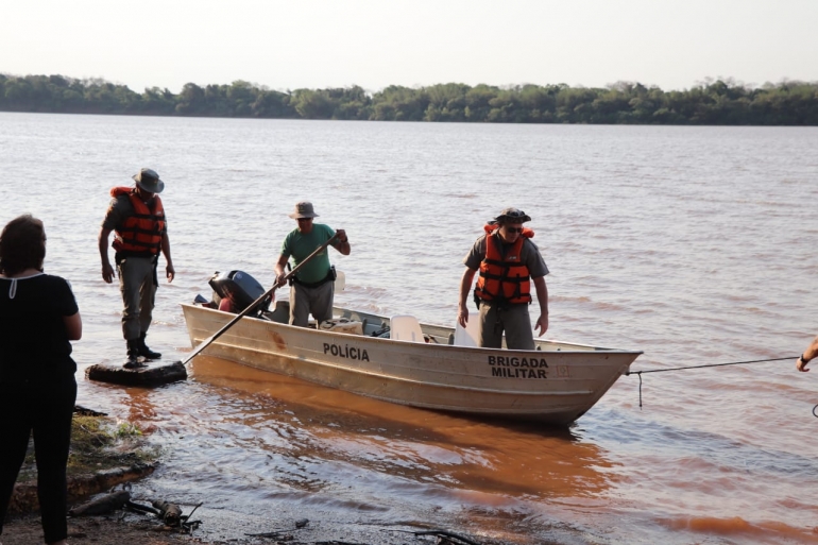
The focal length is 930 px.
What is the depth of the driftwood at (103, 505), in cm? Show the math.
Endpoints: (71, 516), (129, 492)
Real span ≈ 35.7 cm
Span in the image = √((129 - 71)² + (516 - 492)²) = 63 px
Distance = focal length × real span / span in the image = 930 × 35.7 / 63 = 527.0 cm
